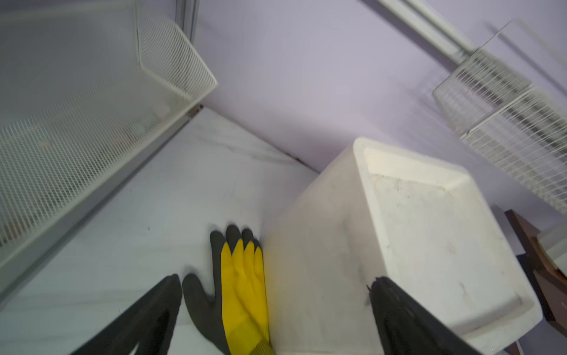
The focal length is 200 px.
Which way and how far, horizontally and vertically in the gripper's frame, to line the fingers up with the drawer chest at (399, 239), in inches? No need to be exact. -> Aligning the claw with the drawer chest at (399, 239) in the gripper's frame takes 5 in to the right and 3 in down.
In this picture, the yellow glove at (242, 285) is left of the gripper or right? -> My answer: left.
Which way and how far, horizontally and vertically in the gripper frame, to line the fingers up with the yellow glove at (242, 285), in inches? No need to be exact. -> Move the gripper 2 in to the left and 9 in down.
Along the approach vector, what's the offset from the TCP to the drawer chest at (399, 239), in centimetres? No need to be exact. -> About 10 cm, forward only.
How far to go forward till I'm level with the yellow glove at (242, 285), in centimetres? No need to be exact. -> 16 cm in the pointing direction.
